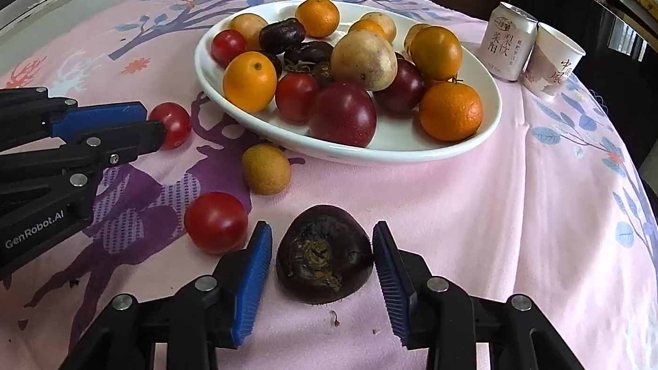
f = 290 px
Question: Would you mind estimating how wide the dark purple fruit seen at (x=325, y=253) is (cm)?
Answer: Just about 4.1 centimetres.

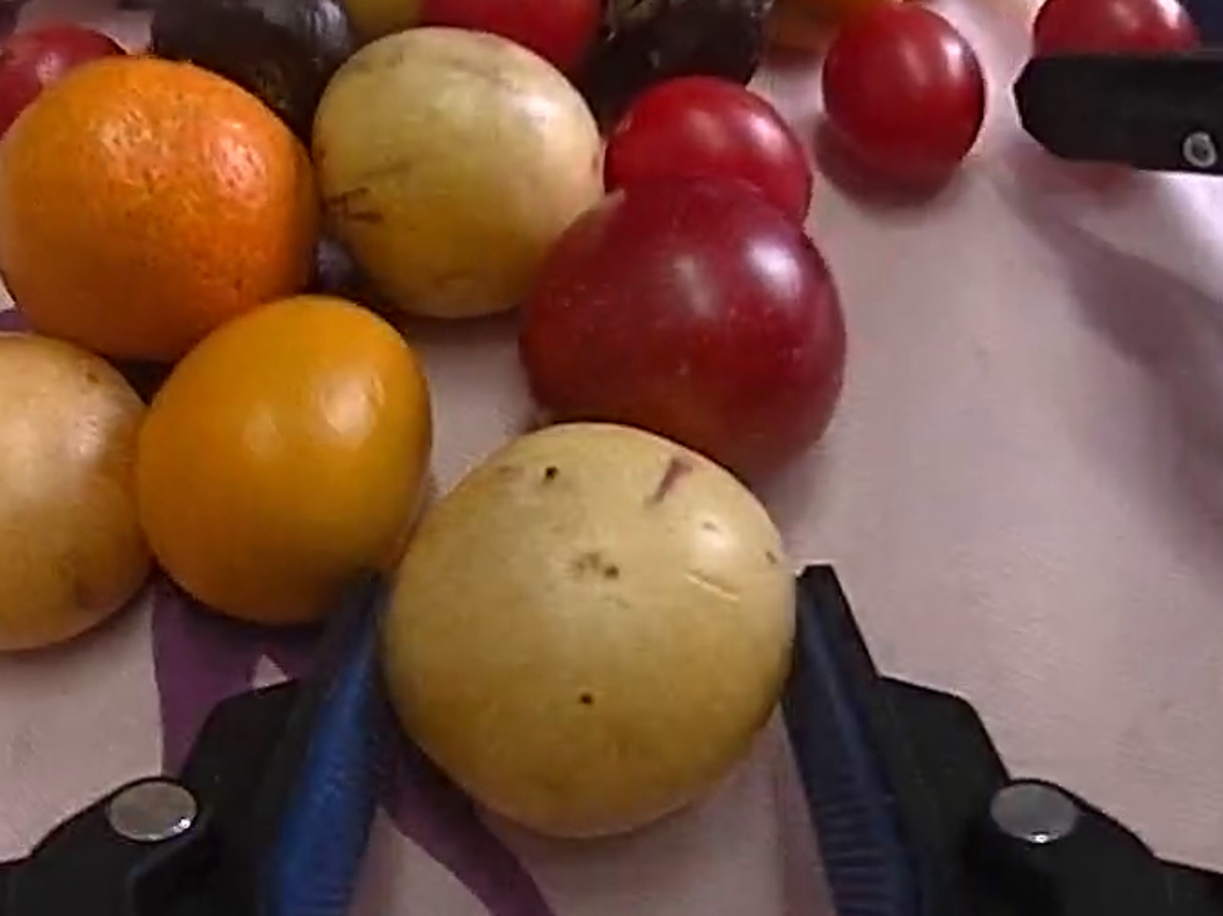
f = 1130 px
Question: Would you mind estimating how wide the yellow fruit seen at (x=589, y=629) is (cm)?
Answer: Just about 4.0 centimetres.

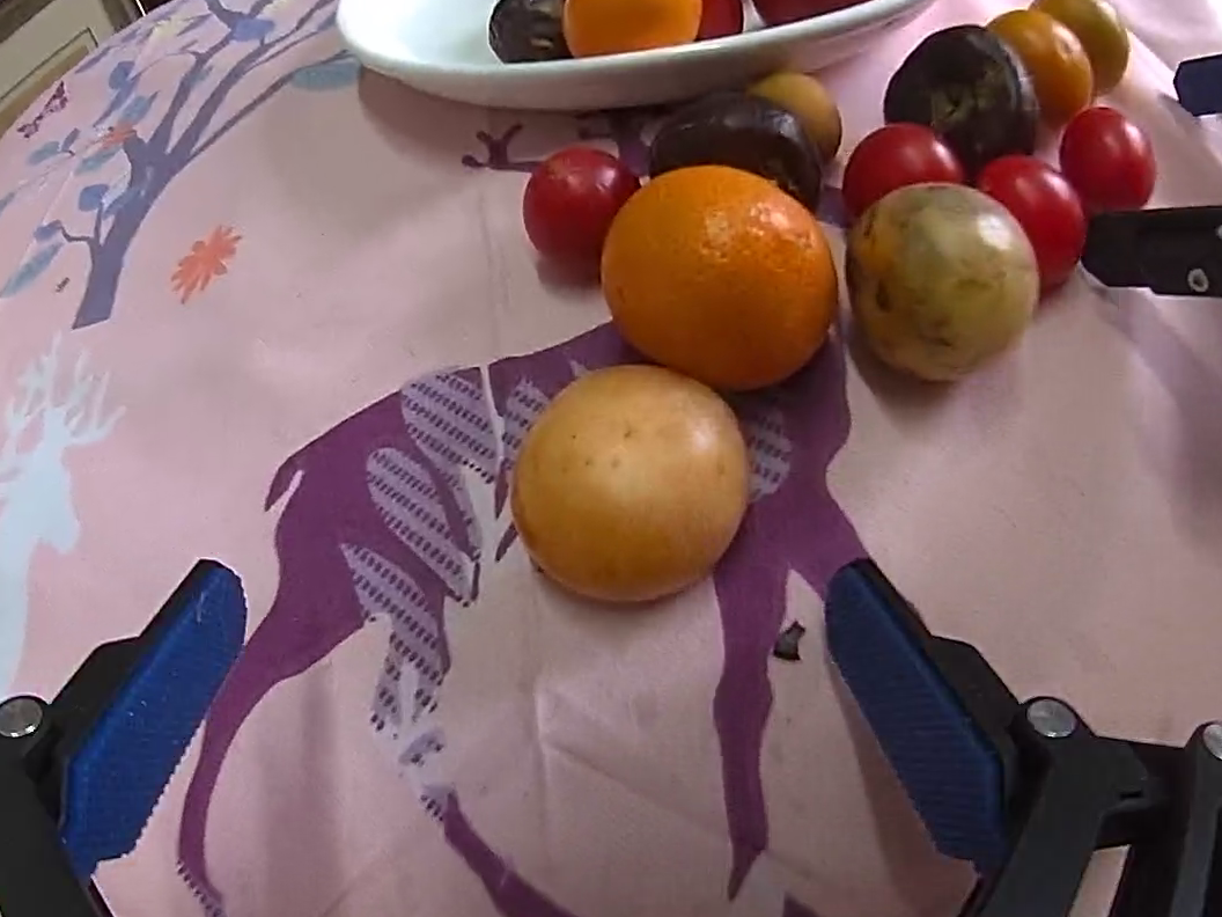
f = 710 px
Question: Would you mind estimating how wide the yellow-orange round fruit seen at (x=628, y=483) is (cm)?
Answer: Just about 4.1 centimetres.

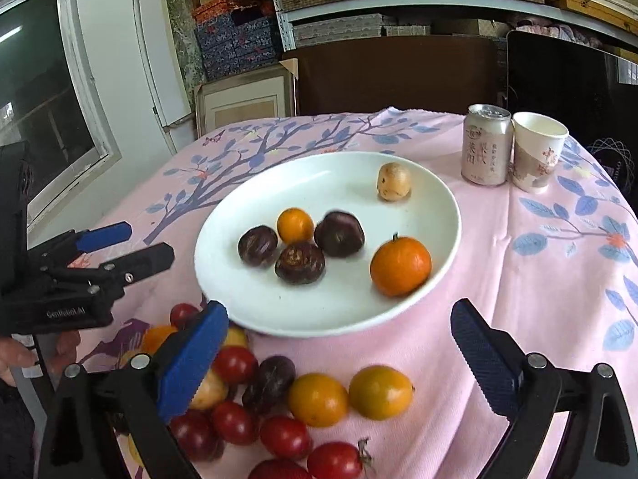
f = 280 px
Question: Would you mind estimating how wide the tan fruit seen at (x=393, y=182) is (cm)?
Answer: Just about 3.7 centimetres.

